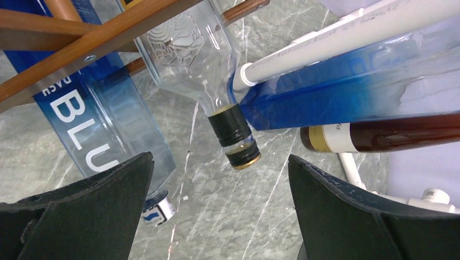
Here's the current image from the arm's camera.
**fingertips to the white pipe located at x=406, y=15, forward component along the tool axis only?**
9.3 centimetres.

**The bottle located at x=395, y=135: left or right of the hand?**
Right.

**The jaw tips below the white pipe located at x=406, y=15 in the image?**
Yes.

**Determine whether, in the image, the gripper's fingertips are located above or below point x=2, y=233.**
Above.

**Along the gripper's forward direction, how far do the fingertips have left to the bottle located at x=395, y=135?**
12.6 centimetres.

